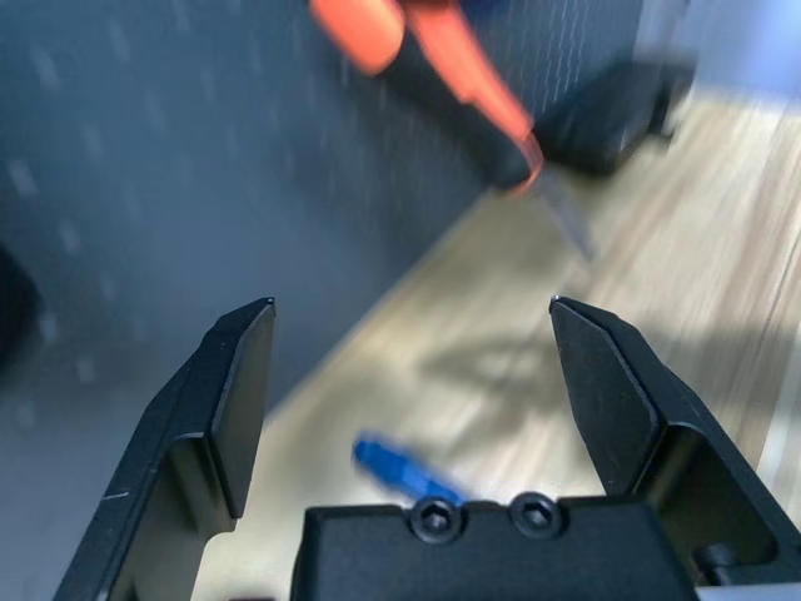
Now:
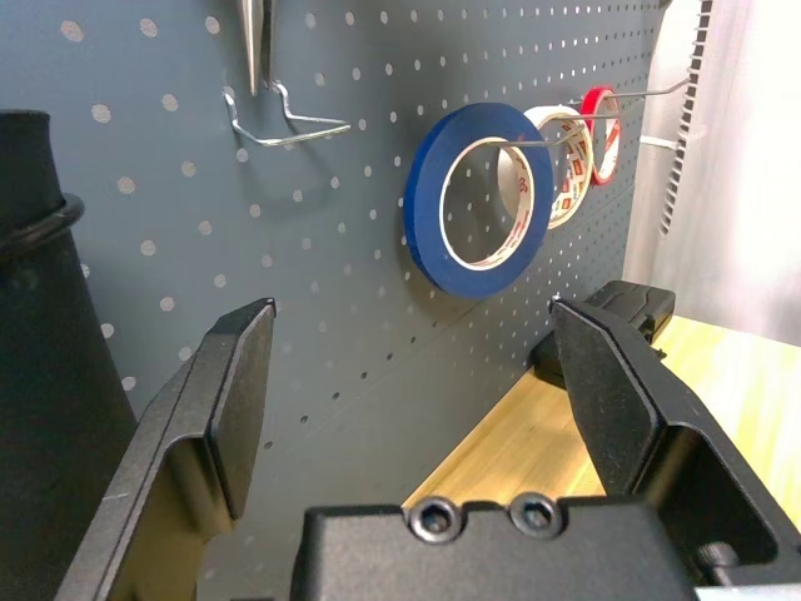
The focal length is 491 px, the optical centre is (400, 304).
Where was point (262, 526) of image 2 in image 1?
hidden
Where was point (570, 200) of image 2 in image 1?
out of view
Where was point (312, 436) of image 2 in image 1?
[265, 220]
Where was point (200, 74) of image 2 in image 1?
out of view
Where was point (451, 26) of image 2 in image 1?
out of view
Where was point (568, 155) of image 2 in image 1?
out of view
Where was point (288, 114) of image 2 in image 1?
out of view
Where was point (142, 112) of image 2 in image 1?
out of view
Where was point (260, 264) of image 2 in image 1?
out of view
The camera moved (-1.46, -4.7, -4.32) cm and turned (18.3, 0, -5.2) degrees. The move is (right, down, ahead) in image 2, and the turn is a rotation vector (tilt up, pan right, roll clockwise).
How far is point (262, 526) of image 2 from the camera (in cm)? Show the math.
Match in image 1: hidden, so can't triangulate
Depth ≈ 27.5 cm
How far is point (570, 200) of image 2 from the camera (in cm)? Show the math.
Match in image 1: out of view, so can't triangulate
Depth ≈ 43.6 cm
